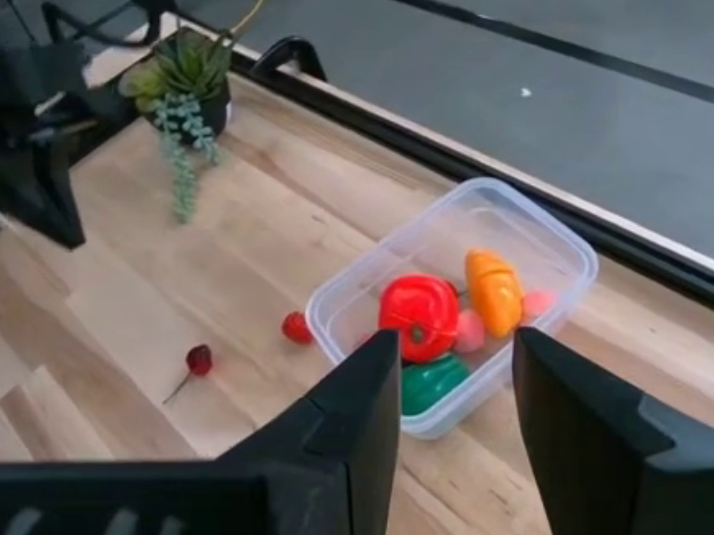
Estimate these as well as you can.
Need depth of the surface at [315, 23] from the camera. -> 253.2 centimeters
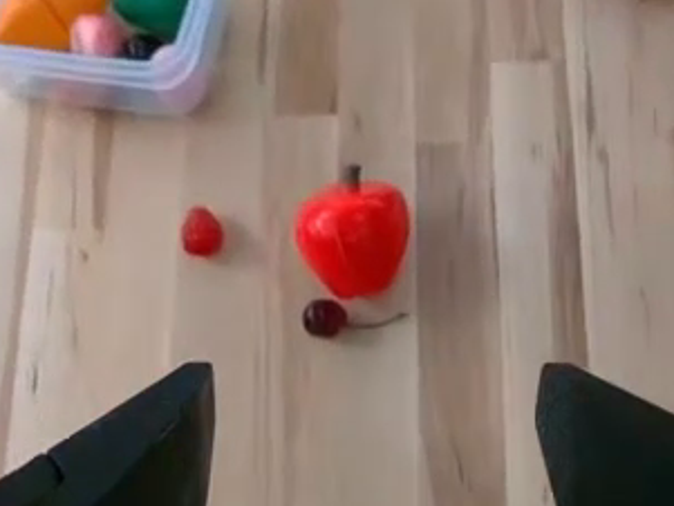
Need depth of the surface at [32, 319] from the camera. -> 39.9 centimeters
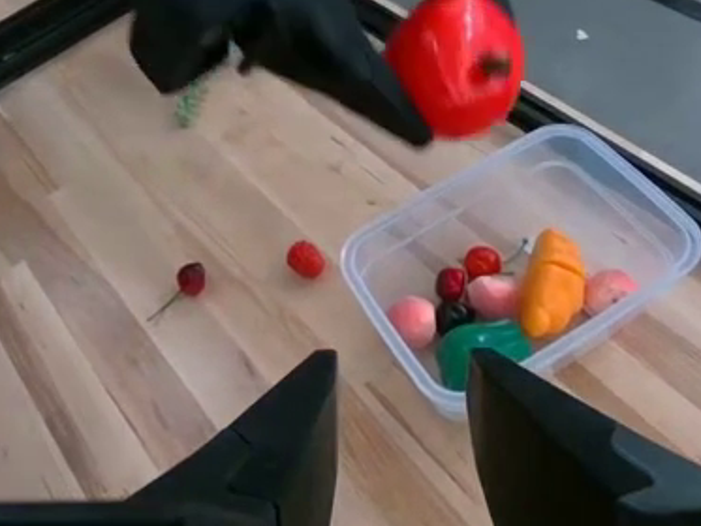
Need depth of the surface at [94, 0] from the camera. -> 65.7 centimeters
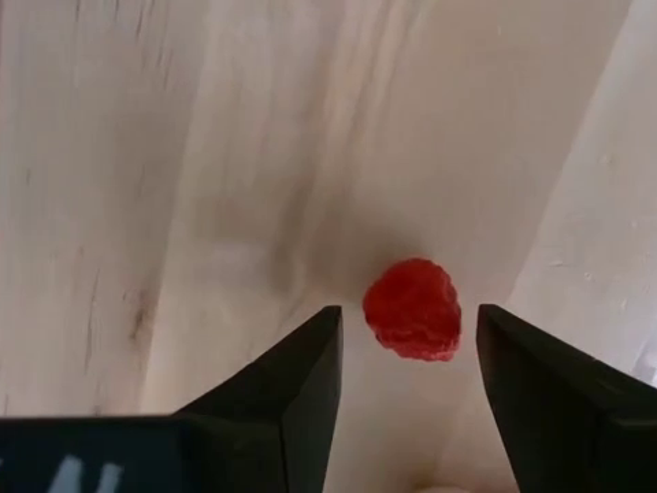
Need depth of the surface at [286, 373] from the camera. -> 7.1 centimeters
